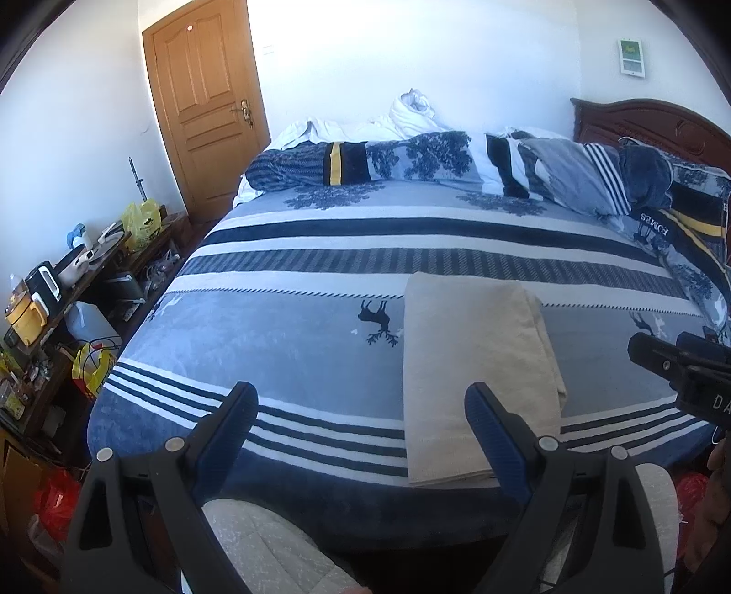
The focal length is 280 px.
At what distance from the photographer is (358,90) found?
4.877 feet

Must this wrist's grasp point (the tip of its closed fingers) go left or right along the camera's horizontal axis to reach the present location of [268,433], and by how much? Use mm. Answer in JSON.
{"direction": "left", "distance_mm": 129}

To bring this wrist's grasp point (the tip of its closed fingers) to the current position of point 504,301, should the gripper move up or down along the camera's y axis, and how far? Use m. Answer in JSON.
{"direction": "up", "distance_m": 0.044}

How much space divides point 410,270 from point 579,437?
450 millimetres

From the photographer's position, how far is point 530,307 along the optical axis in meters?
0.416

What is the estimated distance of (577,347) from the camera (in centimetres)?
38.5

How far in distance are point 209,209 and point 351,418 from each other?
8.269 feet

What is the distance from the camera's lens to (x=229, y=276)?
64.7cm

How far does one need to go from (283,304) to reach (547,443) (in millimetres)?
522

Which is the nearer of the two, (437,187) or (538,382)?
(538,382)

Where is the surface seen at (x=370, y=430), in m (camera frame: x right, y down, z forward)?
(0.011, 0.160, 0.342)

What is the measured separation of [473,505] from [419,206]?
0.783m

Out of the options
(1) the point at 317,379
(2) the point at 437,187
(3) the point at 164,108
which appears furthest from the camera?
(3) the point at 164,108

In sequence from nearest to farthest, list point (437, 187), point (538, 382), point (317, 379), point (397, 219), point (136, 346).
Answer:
point (538, 382)
point (317, 379)
point (136, 346)
point (397, 219)
point (437, 187)

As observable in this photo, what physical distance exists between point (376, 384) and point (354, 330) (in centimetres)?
11.1

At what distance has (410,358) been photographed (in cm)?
38.3

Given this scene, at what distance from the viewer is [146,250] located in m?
1.230

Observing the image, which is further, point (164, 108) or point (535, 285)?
point (164, 108)

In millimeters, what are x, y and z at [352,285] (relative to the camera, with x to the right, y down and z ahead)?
(-20, -44, 563)

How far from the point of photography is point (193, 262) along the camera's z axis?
74.8 cm

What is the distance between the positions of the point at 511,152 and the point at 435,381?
92.7cm

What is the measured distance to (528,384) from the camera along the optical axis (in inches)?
12.81

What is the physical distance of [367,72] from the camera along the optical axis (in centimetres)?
138.9

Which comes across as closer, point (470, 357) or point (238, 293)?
point (470, 357)

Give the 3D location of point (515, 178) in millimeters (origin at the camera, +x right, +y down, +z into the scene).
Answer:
(556, -469, 836)

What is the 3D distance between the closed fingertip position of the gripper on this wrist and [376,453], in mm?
241

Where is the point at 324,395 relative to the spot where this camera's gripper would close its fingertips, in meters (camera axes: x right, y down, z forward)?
(-0.055, 0.092, 0.257)
